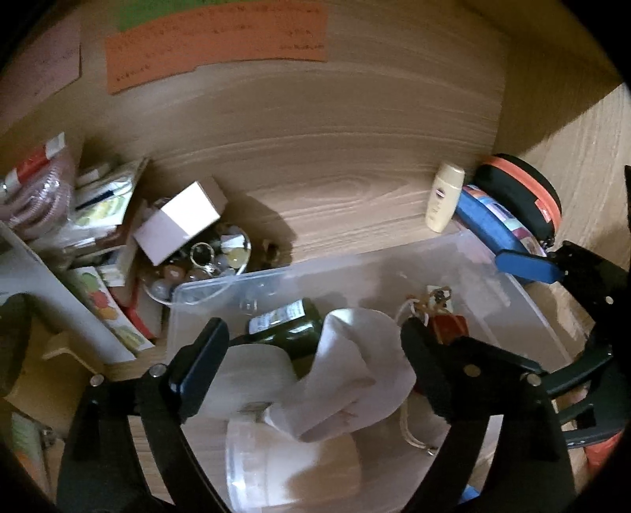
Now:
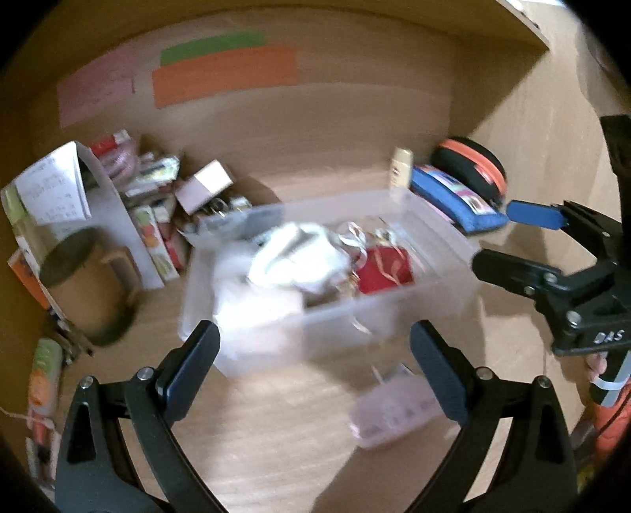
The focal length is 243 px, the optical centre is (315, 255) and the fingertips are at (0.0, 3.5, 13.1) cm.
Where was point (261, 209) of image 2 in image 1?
[270, 271]
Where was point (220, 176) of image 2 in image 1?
[202, 210]
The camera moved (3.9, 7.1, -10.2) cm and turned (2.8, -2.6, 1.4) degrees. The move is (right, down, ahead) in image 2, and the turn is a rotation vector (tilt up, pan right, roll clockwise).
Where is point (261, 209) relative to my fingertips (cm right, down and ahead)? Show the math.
In image 1: (270, 271)
Lens distortion: small
Without the rotation = (270, 271) rotated by (-2.8, 2.6, -1.4) degrees = (282, 284)
Shift in y = 284 - 209 = 75 px
Pixels from centre = 284 - 255 = 29 px
Depth = (focal length * move down - pixels from centre * move ahead) / shift = (243 * 7.1 - 29 * (-10.2)) / 75 = (1725.3 - (-295.8)) / 75 = 2021.1 / 75 = 26.9 cm
Right of the camera: about -6.2 cm
Down from the camera: about -5.3 cm
From the fingertips = (right, down, depth) - fingertips = (-6.2, -5.3, 26.9) - (0.0, 3.5, 13.1) = (-6.2, -8.8, 13.8) cm
Between the fingers? no
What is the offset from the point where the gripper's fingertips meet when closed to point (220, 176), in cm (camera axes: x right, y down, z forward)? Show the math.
In image 1: (202, 210)
Lens distortion: too large to triangulate
Estimated depth: about 26.8 cm
Right of the camera: about -11.6 cm
Down from the camera: about -9.6 cm
From the fingertips = (right, down, depth) - fingertips = (-11.6, -9.6, 26.8) - (0.0, 3.5, 13.1) = (-11.6, -13.1, 13.7) cm
Between the fingers? no
